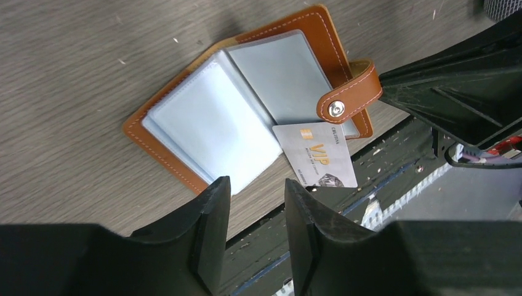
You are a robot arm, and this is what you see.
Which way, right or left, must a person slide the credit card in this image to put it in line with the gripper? left
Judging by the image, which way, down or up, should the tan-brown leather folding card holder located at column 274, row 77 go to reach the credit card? down
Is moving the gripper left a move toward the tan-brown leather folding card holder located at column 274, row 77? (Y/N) N
